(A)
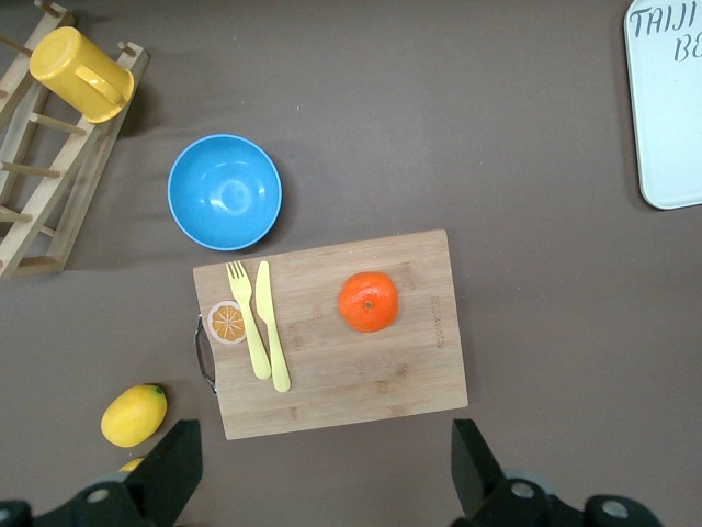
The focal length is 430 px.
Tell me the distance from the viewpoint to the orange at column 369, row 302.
19.3 inches.
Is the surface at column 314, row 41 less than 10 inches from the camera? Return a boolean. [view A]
False
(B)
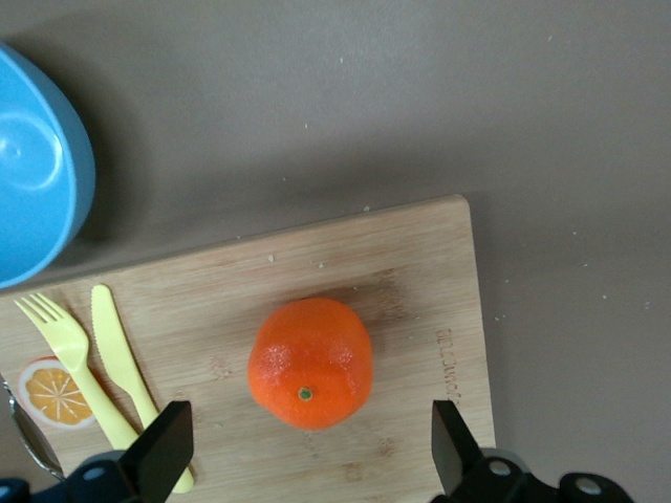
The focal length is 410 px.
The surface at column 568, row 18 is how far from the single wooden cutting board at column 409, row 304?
7.3 inches.
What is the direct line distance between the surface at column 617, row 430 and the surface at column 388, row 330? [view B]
8.2 inches.
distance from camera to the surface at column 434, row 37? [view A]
20.8 inches.
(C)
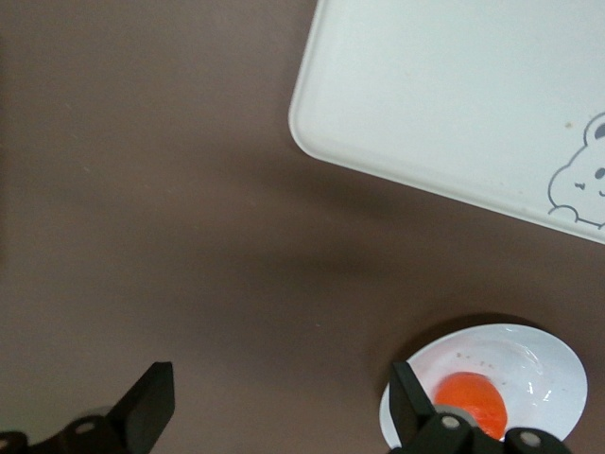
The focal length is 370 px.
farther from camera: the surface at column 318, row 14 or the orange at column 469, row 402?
The orange at column 469, row 402.
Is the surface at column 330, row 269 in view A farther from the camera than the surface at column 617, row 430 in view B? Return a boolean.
True
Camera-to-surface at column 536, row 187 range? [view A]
21.5 inches.
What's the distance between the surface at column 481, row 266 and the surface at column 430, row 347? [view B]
2.5 inches.
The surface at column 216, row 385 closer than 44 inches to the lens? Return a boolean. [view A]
True
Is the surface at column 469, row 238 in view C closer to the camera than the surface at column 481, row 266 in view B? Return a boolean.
False
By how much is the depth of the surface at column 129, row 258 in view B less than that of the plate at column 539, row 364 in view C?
5.1 inches.
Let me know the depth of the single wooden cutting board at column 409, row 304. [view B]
10.3 inches.
